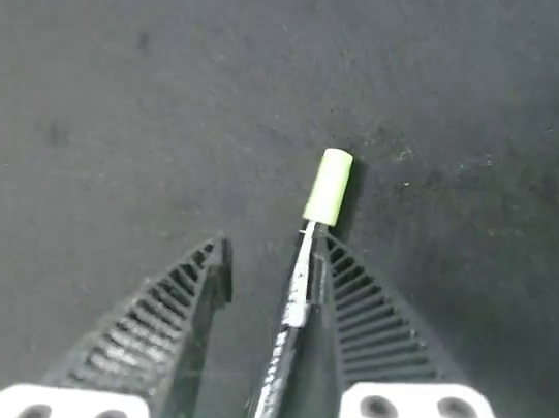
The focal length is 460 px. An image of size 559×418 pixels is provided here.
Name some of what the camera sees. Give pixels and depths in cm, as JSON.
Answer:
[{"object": "pen", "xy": [330, 190], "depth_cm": 16.2}, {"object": "black table cloth", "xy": [98, 73], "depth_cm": 20.5}]

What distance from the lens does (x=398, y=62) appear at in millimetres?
169

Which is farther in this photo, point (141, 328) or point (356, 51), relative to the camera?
point (356, 51)

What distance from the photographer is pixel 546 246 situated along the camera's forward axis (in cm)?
14.8

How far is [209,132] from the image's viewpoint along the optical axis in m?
0.18

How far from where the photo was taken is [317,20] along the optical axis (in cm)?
18.1

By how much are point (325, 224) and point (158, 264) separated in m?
0.07

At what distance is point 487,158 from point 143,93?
138 mm

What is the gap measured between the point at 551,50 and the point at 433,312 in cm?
9.7

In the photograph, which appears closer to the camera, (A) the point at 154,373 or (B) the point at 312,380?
(A) the point at 154,373

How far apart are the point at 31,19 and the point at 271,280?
0.573 feet

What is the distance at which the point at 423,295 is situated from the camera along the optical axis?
154 mm

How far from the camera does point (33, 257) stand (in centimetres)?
19.6

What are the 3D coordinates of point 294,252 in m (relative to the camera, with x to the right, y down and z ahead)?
(0.006, 0.015, 0.166)

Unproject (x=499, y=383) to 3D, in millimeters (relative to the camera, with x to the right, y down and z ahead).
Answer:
(67, 53, 143)

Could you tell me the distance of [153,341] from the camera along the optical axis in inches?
3.65

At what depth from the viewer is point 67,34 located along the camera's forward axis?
0.21m
